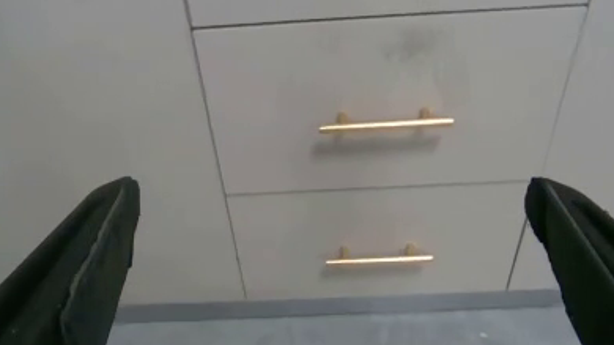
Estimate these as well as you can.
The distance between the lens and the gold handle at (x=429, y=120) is 617 mm.
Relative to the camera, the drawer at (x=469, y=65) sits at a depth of 581 mm.
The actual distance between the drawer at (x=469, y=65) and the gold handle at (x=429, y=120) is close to 77 mm.
